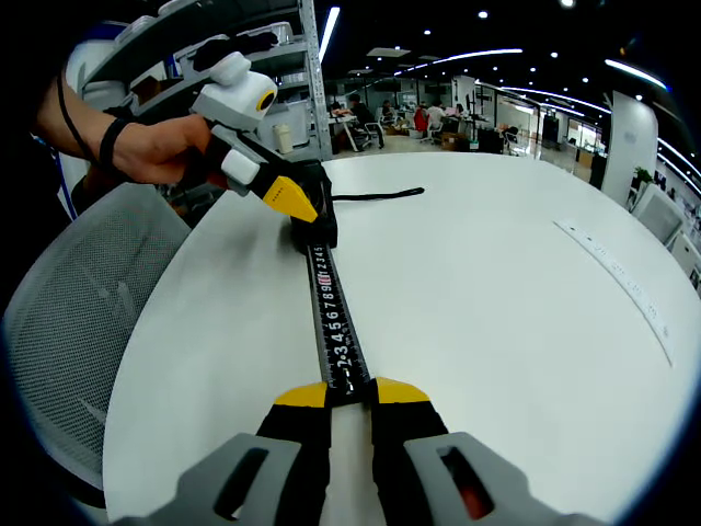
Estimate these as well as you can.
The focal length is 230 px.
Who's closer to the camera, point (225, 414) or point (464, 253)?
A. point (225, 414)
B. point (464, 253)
A. point (225, 414)

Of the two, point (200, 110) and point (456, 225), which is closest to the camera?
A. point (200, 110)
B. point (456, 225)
A. point (200, 110)

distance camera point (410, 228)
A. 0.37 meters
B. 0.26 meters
B. 0.26 meters

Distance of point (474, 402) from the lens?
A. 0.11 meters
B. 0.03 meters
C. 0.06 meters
A. 0.11 meters

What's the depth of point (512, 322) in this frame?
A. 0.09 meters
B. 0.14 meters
B. 0.14 meters

